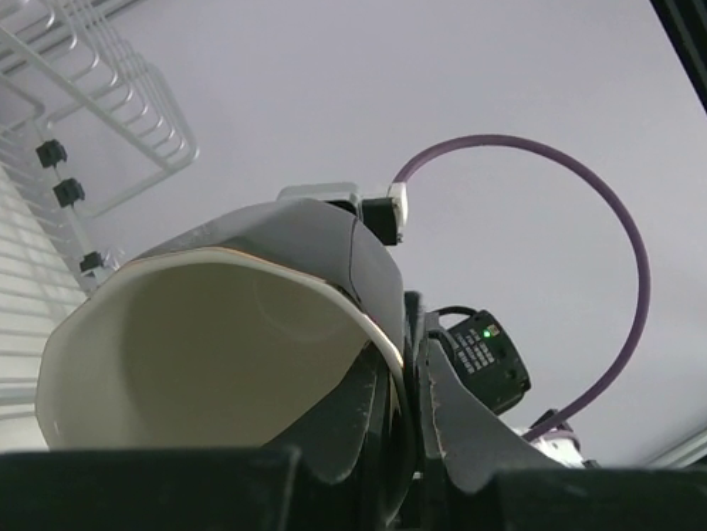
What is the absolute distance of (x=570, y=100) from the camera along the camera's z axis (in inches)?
31.27

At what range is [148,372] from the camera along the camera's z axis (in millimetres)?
151

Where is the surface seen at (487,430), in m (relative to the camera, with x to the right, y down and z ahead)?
(0.020, 0.025, 0.082)

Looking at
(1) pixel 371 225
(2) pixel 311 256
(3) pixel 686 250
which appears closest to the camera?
(2) pixel 311 256

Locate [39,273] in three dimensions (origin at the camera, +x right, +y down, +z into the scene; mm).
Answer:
(-380, 10, 701)

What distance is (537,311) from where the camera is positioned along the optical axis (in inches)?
31.61

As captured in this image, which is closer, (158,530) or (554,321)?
(158,530)

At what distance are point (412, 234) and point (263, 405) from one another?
65.9 centimetres

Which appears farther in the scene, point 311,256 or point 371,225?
point 371,225

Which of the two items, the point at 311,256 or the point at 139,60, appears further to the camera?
the point at 139,60

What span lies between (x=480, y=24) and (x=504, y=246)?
32.2 centimetres

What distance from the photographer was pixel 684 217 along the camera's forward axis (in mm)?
794

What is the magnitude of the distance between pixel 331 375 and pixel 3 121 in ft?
2.71

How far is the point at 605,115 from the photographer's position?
0.79 metres

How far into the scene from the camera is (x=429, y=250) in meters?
0.81

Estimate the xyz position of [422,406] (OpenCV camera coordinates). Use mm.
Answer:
(12, 25, 97)

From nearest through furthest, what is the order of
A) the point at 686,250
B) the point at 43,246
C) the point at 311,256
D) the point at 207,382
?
the point at 311,256 < the point at 207,382 < the point at 43,246 < the point at 686,250

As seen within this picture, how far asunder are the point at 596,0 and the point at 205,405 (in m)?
0.85

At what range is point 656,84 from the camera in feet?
2.59

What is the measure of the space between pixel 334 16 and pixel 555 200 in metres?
0.41

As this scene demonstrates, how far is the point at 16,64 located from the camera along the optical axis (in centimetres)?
80.9

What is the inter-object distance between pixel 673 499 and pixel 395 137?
2.629 ft

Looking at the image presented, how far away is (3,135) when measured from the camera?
2.599 ft
